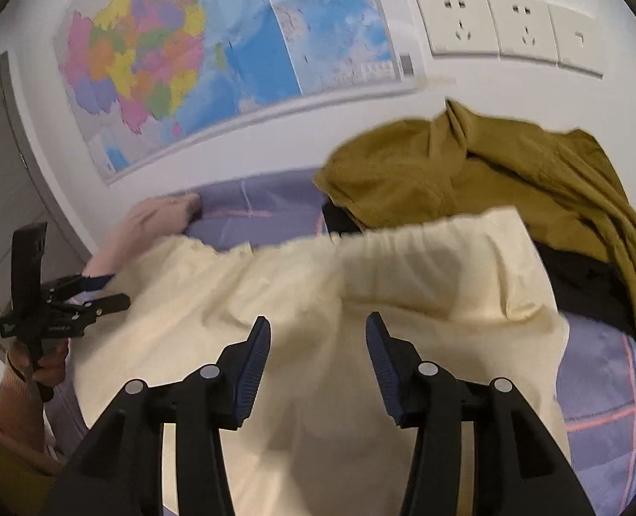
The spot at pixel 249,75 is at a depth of 13 in.
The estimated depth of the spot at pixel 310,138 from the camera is 14 in.
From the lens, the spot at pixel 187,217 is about 19 in away.
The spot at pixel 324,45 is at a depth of 10 in.
